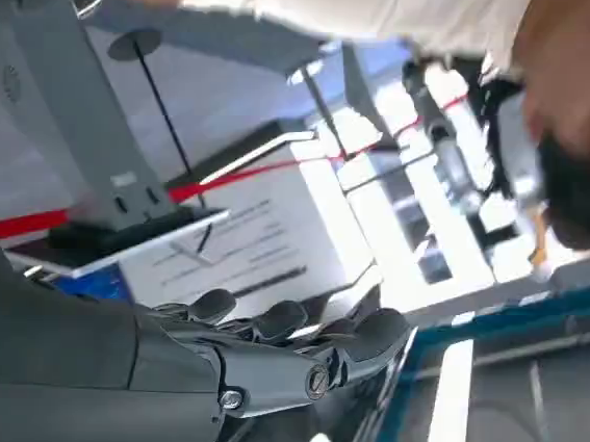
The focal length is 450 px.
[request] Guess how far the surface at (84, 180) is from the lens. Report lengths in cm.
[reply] 105.1 cm
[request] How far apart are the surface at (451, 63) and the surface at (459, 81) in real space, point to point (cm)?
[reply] 7.2 cm
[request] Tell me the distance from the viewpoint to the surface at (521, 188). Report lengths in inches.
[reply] 60.9 in
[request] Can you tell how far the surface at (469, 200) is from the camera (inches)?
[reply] 66.8 in
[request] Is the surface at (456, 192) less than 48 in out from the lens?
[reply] No
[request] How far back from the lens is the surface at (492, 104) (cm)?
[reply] 159.6 cm
